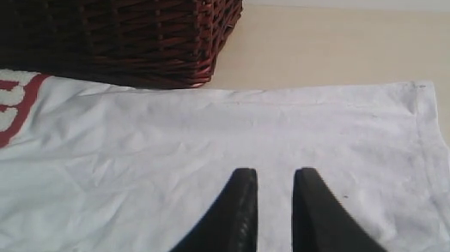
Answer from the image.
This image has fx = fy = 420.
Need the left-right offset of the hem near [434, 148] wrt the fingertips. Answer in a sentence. To be in line with the hem near [434, 148], the fingertips should slide 150 millimetres right.
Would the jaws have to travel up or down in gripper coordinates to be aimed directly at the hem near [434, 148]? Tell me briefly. You'd move down.
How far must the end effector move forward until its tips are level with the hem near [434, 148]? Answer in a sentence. Only counting the approach direction, the hem near [434, 148] is forward of the fingertip plane by 240 millimetres.
